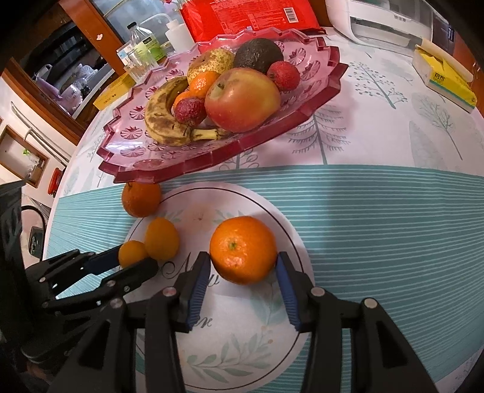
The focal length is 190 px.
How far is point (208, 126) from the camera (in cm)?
18.2
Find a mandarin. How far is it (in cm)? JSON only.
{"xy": [242, 250], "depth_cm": 10.6}
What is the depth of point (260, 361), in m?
0.104
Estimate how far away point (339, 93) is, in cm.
17.4
